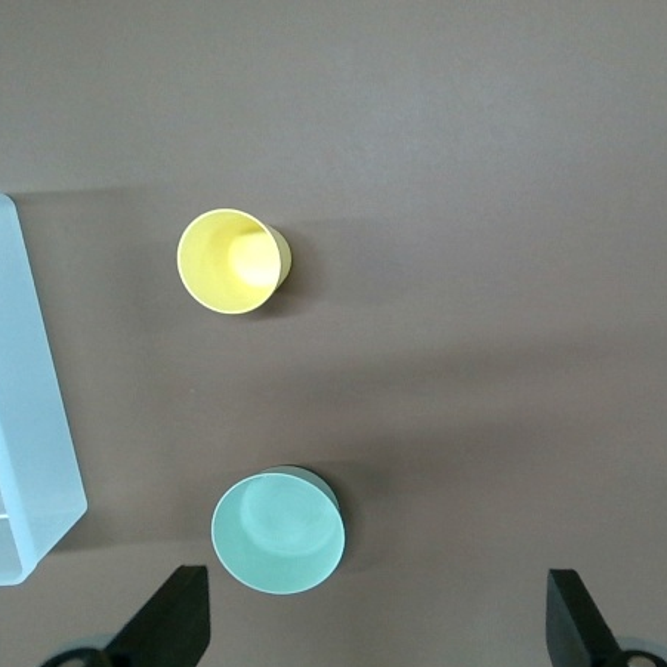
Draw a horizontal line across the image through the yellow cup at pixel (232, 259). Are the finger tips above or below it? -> Below.
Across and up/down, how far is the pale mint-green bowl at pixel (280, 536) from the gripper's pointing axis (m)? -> Left 0.125 m / down 0.144 m.
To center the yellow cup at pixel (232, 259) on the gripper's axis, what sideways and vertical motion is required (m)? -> Left 0.145 m / up 0.119 m.
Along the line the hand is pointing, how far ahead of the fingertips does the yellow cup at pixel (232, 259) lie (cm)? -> About 32.8 cm.
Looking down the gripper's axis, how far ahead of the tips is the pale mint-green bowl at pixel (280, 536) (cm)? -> About 38.7 cm.
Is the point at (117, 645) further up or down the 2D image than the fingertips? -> Down.
